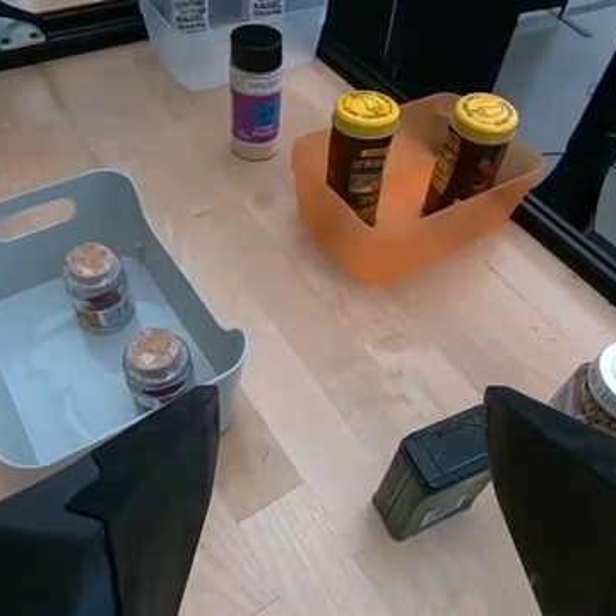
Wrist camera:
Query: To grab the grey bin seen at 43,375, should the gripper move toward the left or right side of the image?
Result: left
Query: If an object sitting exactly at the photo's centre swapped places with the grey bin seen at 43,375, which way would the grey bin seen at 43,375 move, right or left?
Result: right
